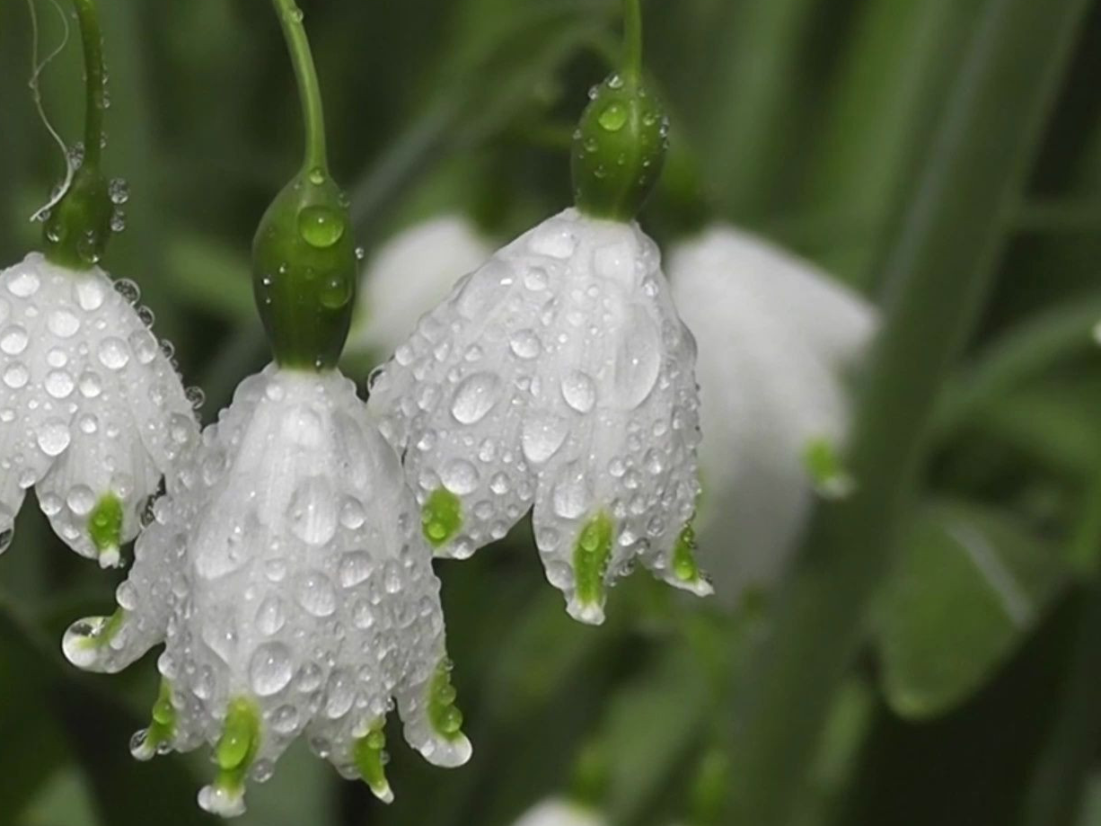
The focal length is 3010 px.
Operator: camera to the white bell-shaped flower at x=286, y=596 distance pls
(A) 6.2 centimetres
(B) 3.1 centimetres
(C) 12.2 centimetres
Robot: (C)
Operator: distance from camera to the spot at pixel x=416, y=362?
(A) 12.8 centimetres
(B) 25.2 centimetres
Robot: (A)
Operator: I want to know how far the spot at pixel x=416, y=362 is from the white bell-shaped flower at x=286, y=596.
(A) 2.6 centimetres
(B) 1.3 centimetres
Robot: (B)
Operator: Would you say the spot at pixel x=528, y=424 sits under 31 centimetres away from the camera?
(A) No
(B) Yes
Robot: (B)
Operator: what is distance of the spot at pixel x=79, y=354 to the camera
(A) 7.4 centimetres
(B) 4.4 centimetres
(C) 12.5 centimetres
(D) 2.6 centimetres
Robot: (C)
